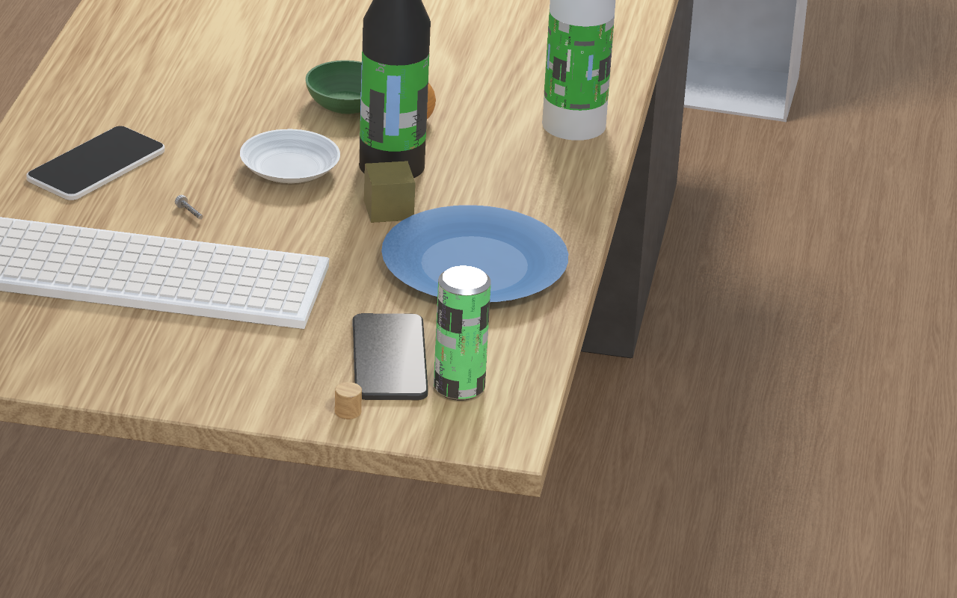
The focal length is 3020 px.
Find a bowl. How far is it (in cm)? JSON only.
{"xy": [289, 155], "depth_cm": 348.4}
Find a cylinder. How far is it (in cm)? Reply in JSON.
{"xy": [348, 401], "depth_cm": 303.0}
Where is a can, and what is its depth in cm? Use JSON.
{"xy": [461, 333], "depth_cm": 303.2}
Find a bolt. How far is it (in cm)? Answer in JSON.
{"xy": [183, 203], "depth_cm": 337.2}
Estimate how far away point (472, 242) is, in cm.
333.8
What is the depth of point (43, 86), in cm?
360.7
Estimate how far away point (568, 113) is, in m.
3.536
